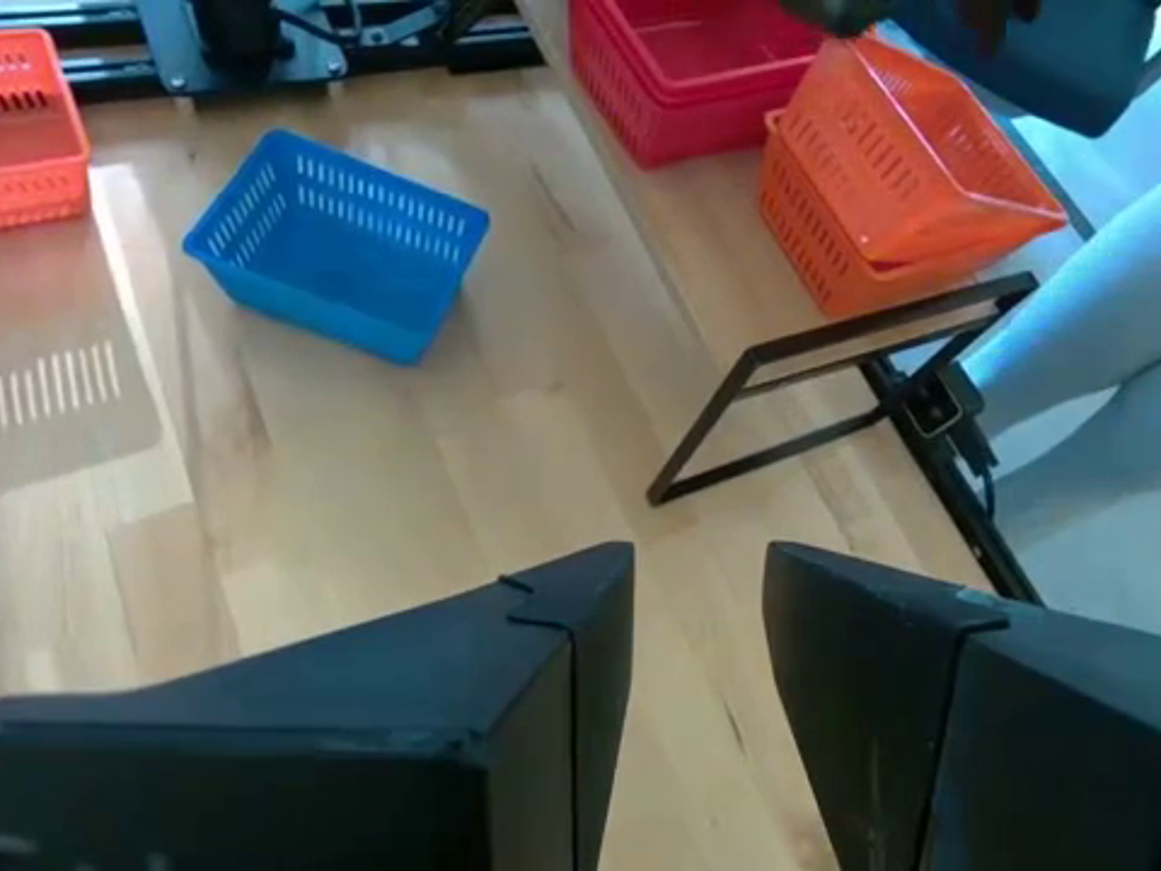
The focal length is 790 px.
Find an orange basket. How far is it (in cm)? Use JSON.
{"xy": [932, 189], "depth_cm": 35.2}
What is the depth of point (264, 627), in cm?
43.5
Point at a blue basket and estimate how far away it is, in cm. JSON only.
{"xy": [337, 245], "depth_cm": 55.5}
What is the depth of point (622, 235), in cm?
63.3
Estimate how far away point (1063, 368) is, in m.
0.862
